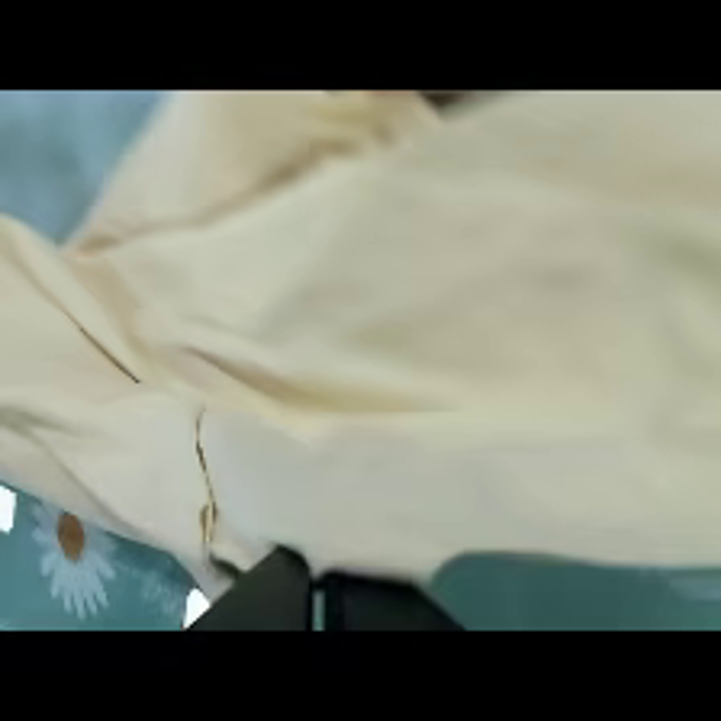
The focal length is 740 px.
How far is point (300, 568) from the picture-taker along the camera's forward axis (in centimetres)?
16.2

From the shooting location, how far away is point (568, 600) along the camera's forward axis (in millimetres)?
324

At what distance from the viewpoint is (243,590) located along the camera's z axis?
0.146 m

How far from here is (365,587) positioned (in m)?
0.151

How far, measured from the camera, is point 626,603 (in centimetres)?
31.0

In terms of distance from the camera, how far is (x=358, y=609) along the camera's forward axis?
144mm

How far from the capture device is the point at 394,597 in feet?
0.481

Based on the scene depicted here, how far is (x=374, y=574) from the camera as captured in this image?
0.161 m
